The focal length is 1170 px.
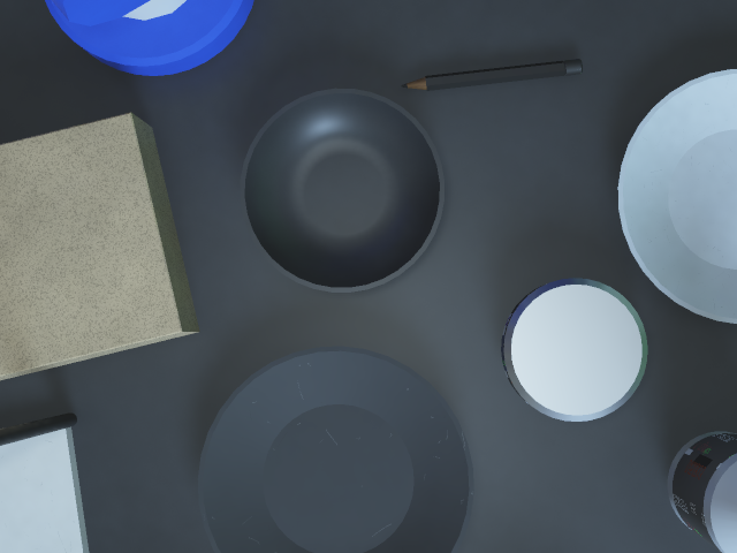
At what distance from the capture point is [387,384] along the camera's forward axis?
0.709m

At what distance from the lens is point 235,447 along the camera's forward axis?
71.3 cm

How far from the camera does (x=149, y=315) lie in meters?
0.680

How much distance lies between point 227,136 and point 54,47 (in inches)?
4.87

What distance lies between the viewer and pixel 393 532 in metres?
0.716

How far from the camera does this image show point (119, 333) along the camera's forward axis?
681 mm

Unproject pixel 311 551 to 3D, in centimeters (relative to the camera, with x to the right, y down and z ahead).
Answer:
(-3.5, 16.8, 71.8)

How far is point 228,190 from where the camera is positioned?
0.735m

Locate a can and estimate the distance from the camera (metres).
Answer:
(575, 349), 0.685 metres

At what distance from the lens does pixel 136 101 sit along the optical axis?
74.1 centimetres

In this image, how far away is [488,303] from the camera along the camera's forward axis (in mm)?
723

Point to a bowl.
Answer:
(342,190)

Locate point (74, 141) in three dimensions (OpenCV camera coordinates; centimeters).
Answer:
(-17.1, -7.9, 68.7)

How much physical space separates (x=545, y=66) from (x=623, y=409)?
0.713ft

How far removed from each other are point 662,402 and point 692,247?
98mm

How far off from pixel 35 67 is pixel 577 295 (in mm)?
368

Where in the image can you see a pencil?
[498, 75]
